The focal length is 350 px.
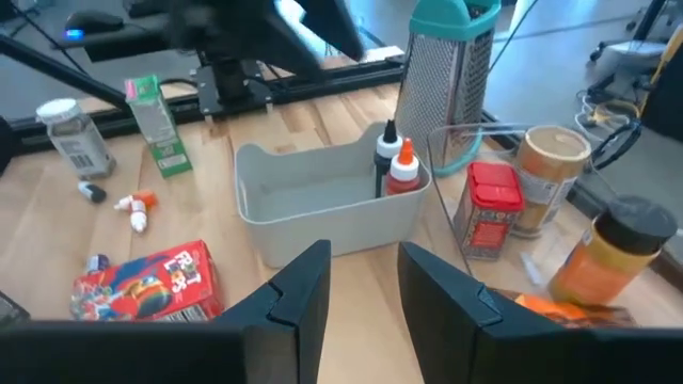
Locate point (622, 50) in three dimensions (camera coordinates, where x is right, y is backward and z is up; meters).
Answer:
(2.056, -2.484, 1.038)

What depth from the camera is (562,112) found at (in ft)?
7.32

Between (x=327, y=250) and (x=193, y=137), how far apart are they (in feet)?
1.79

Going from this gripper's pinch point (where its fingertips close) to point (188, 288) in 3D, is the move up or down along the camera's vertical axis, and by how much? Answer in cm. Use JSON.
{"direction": "down", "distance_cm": 6.8}

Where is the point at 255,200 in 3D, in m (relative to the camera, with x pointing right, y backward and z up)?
(-0.102, -0.427, -0.007)

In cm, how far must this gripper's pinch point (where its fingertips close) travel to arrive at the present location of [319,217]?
22.0

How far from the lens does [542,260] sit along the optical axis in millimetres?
371

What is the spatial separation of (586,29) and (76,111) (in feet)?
13.87

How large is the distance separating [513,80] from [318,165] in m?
2.66

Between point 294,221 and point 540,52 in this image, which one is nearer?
point 294,221

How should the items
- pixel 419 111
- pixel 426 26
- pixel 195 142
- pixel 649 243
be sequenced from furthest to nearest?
pixel 195 142
pixel 419 111
pixel 426 26
pixel 649 243

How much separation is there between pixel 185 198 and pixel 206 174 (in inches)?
2.05

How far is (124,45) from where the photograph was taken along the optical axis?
2.649 ft

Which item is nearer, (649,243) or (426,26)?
(649,243)

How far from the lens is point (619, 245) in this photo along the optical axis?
265 mm

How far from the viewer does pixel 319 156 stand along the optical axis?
1.506 ft

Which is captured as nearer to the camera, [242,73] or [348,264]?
[348,264]

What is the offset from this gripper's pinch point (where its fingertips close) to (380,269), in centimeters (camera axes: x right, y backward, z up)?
(3.4, -26.1, -6.2)

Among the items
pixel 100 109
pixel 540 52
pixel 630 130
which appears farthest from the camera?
pixel 540 52

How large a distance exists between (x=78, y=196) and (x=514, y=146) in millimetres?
626

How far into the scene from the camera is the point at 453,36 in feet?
1.24

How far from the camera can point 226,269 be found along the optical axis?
0.38 meters

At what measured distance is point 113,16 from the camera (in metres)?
0.81

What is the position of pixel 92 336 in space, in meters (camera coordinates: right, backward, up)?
(-0.024, -0.034, -0.014)

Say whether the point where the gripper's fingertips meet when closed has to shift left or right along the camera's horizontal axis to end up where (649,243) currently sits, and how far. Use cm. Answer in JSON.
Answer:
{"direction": "right", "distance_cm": 21.9}

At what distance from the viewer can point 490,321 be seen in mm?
59

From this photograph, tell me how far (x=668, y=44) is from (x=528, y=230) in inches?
116.46
